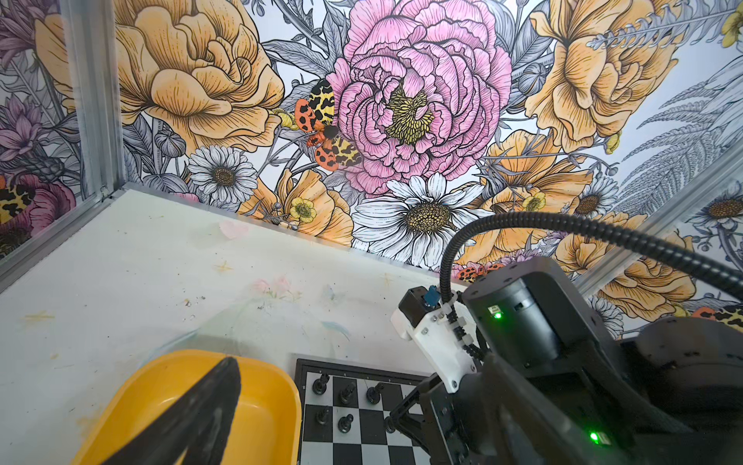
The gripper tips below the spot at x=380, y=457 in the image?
No.
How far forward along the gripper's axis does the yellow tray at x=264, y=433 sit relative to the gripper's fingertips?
Roughly 10.2 cm.
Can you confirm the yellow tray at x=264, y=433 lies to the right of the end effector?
No.
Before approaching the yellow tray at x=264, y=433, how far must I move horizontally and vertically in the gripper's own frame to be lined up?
Left 10.7 cm, down 23.7 cm.
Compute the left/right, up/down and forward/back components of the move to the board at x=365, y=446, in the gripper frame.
Right 0.6 cm, down 27.3 cm, forward 10.5 cm.
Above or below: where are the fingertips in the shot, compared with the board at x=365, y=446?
Above.
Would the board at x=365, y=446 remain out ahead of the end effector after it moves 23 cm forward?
No.
